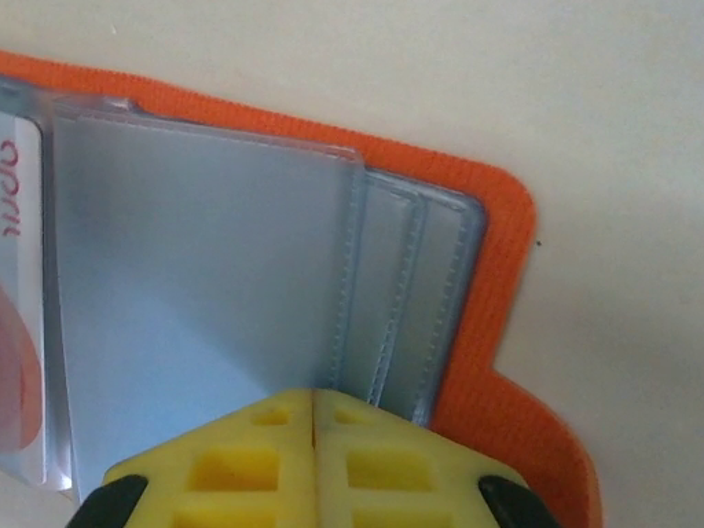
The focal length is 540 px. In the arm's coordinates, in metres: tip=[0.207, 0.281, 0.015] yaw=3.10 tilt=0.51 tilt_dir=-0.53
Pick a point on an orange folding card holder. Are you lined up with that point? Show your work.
Orange folding card holder: at (487, 414)
Spot straight below the gripper: (324, 403)
Gap right in the picture ≈ 0.028 m
Gap up in the picture ≈ 0.007 m (as if seen from straight overhead; perspective puts the point's pixel below the landing spot)
Picture right, in the arm's axes = (cos(yaw), sin(yaw)) = (cos(3.10), sin(3.10)) = (-0.999, 0.042)
Picture up, in the arm's axes = (-sin(yaw), cos(yaw)) = (-0.042, -0.999)
Move = gap right * picture right + gap up * picture up = 0.028 * (-0.999, 0.042) + 0.007 * (-0.042, -0.999) = (-0.028, -0.006) m
Target = tip + move = (0.207, 0.281) + (-0.028, -0.006) = (0.179, 0.275) m
Length of the move = sqrt((-0.028)^2 + (-0.006)^2) = 0.029 m
Lined up (within 0.02 m)? 0.029 >= 0.02, so no
